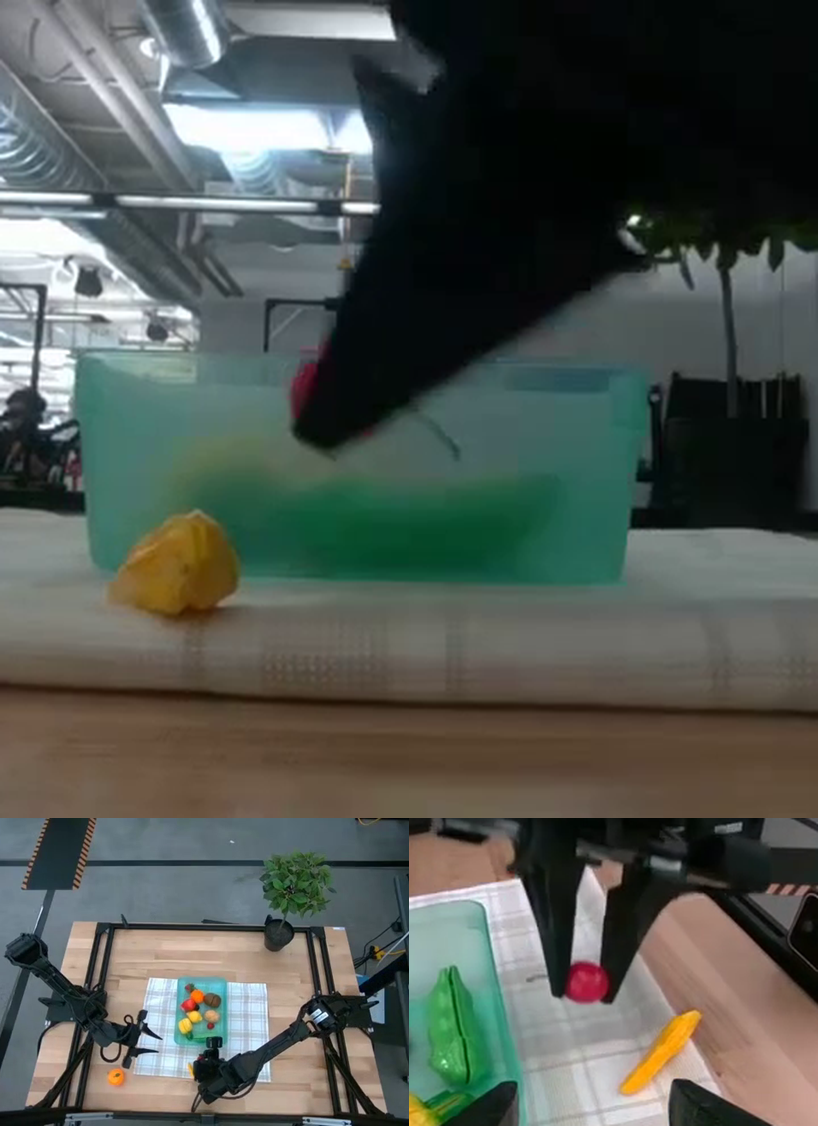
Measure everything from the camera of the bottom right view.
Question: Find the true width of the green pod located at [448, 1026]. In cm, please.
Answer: 3 centimetres

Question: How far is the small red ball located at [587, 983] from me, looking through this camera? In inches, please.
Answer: 10 inches

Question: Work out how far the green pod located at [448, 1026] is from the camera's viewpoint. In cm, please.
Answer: 26 centimetres

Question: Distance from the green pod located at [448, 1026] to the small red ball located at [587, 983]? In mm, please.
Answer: 84 millimetres

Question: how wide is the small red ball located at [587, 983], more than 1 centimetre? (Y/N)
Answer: Y

